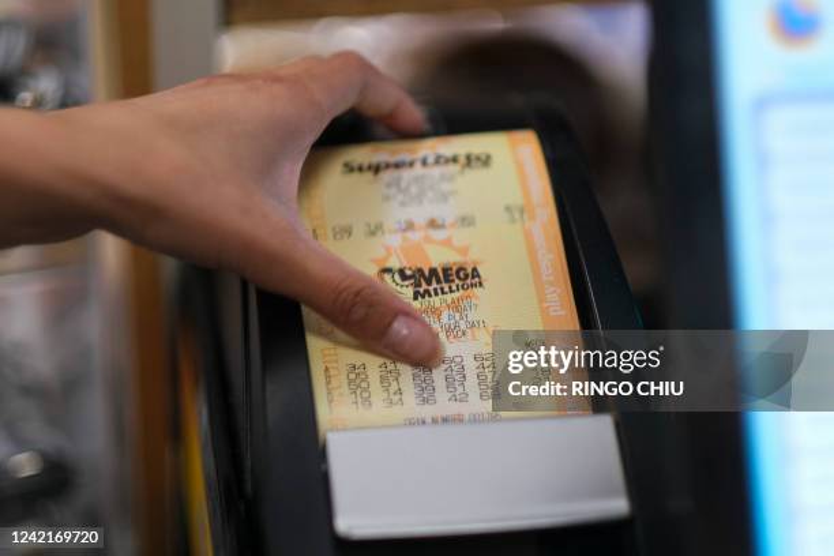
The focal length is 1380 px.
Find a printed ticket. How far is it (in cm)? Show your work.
Pixel: (439, 266)
Edge pixels: (398, 424), (469, 135)
Apparent span = √((469 - 398)² + (424 - 135)²) = 298 px
True span ≈ 9.0 cm
Distance from the camera = focal length × true span / apparent span = 1380 × 9.0 / 298 = 41.7 cm
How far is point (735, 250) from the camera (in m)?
0.510
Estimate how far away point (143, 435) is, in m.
0.544
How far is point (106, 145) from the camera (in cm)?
38.4
